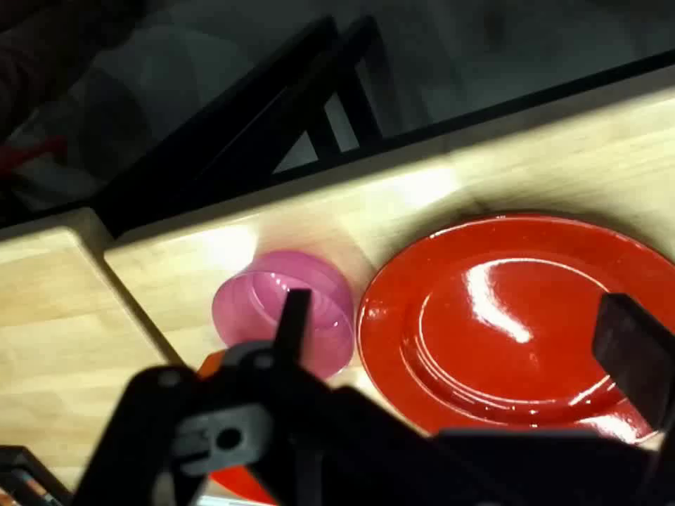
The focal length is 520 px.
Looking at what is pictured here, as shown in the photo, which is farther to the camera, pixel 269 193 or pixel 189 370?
pixel 269 193

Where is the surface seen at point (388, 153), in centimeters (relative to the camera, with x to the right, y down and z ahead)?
(3.8, -7.4, 38.1)

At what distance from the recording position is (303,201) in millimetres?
394

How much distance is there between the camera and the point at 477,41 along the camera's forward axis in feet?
3.692

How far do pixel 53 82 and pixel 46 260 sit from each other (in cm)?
89.8

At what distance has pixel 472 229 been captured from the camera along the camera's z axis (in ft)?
1.132

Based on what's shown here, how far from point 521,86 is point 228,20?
2.395 feet

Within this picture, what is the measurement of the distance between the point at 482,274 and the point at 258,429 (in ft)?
0.976

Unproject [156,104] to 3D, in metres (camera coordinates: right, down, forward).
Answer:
(-0.513, -0.423, 1.492)

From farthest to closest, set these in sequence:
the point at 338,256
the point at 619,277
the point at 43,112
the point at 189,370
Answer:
the point at 43,112 → the point at 338,256 → the point at 619,277 → the point at 189,370

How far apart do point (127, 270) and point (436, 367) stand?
0.295 metres

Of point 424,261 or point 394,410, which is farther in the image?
point 394,410

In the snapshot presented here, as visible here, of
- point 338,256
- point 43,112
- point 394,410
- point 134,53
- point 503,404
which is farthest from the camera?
point 43,112

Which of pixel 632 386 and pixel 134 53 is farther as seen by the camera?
pixel 134 53

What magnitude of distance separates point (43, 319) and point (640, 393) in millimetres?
578

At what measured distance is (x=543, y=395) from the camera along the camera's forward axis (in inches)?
17.12

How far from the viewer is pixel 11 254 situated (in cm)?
51.0

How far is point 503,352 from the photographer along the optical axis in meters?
0.419

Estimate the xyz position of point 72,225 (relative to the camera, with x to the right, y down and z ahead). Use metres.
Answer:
(-0.237, -0.025, 0.476)

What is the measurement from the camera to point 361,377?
0.487 m

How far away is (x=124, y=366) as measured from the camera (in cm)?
56.9

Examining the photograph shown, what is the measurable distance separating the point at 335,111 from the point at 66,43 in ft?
2.098

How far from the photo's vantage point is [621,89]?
306 mm
